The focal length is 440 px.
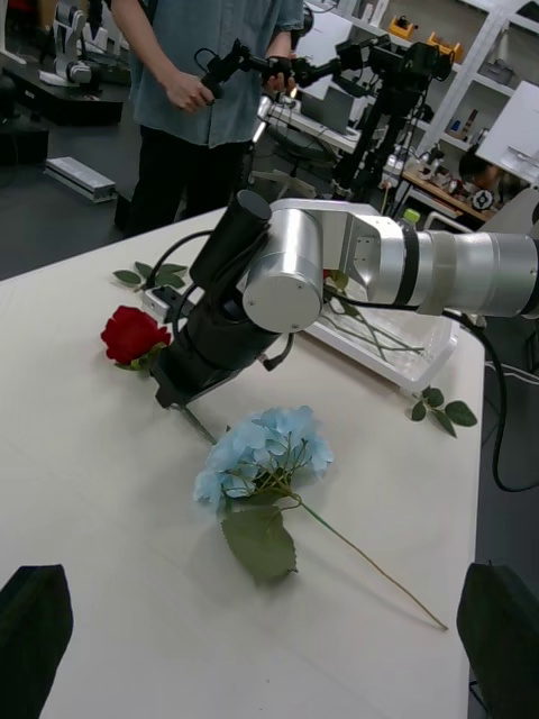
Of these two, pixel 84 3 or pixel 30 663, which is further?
pixel 84 3

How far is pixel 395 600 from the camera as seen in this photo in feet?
1.488

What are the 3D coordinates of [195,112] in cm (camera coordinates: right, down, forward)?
(-20.6, -71.7, 126.8)

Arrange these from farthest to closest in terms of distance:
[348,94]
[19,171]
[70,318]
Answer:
[348,94] → [19,171] → [70,318]

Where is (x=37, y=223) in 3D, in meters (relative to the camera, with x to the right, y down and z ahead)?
(-1.131, -0.676, 2.156)

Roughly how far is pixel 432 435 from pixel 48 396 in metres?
0.551

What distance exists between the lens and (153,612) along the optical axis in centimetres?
36.8

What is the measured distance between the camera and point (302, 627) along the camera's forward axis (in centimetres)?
40.1

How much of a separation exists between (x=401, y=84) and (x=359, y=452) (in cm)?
89.6

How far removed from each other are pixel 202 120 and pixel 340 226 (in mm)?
1085

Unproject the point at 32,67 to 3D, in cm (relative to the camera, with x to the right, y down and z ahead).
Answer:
(-201.8, -251.0, 373.9)

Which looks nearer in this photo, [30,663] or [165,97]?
[30,663]

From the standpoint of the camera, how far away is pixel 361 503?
1.760 ft

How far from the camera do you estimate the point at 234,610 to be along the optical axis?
1.286ft

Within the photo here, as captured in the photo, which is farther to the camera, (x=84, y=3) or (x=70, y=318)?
(x=84, y=3)

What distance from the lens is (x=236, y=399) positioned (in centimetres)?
60.1

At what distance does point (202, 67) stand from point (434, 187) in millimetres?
1925

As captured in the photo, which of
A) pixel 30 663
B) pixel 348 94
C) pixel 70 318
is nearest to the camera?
pixel 30 663

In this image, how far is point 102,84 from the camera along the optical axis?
425.7 centimetres

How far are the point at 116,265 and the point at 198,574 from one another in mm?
530

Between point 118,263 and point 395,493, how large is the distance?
572mm

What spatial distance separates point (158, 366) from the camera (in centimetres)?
47.4

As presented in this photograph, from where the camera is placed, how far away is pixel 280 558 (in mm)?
427
